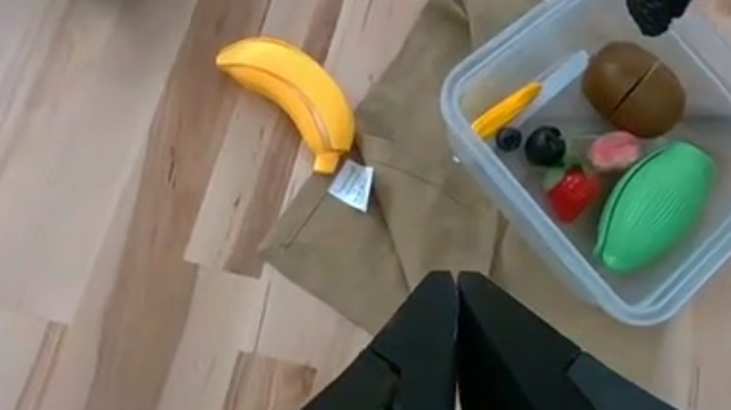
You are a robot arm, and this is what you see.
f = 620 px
Q1. Can the hand, opened 0.03 meters, get around the brown kiwi? Reply YES or NO.
A1. NO

Q2. Based on this photo, what's the distance between the paper bag at pixel (424,172) and the brown kiwi at pixel (634,82)? (Unit: meters)
A2. Straight line: 0.139 meters.

Q3. The paper bag is how far from the camera? (Unit: meters)
A3. Roughly 0.369 meters.

